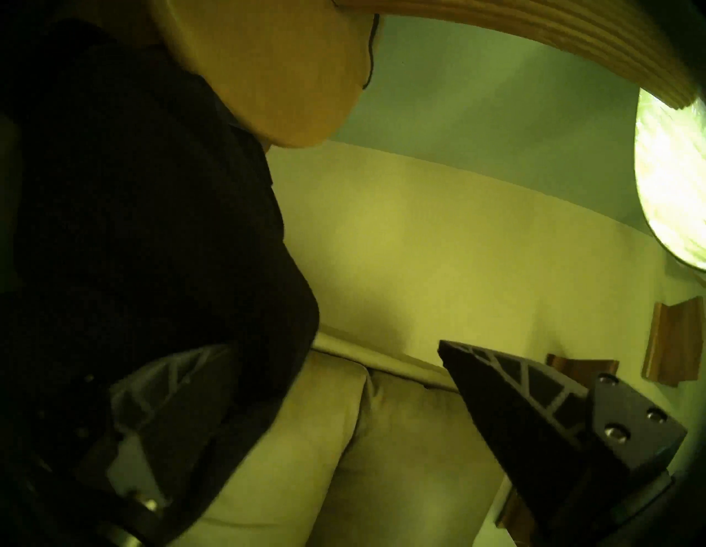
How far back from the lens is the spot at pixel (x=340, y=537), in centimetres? 34.5
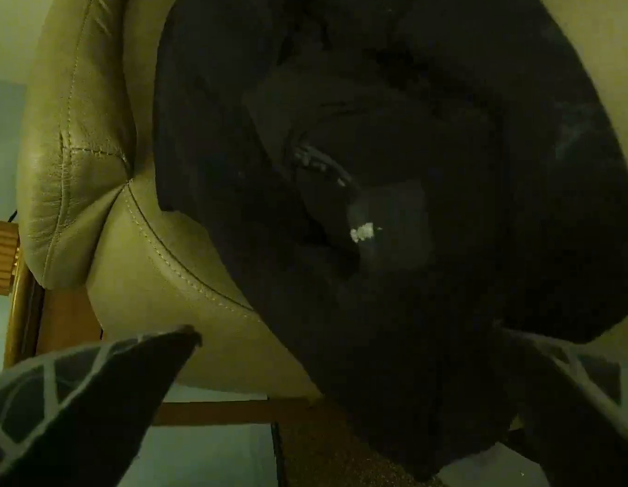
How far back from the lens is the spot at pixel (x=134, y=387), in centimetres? 9.5
